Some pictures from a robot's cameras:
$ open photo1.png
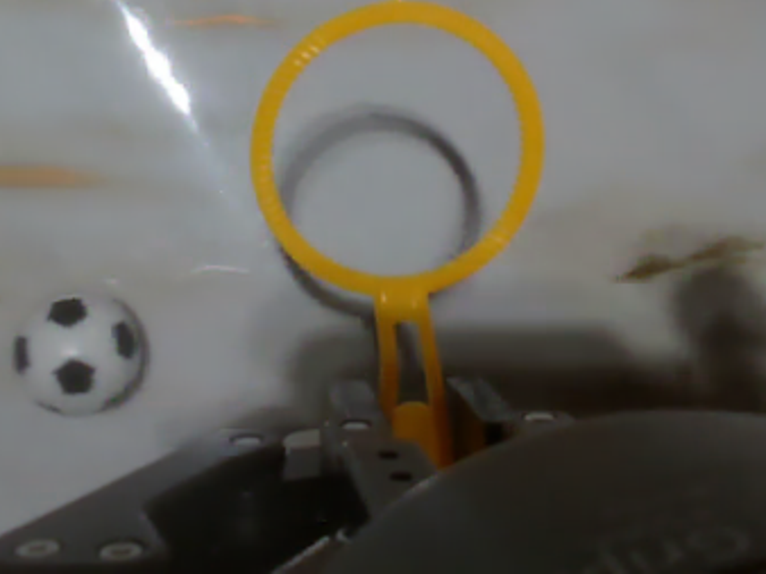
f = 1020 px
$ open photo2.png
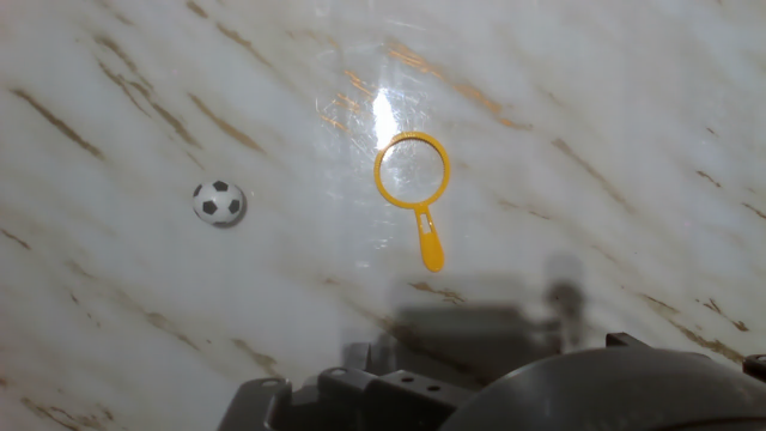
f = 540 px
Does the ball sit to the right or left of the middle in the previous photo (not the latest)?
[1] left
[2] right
1

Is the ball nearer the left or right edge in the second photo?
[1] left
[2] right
1

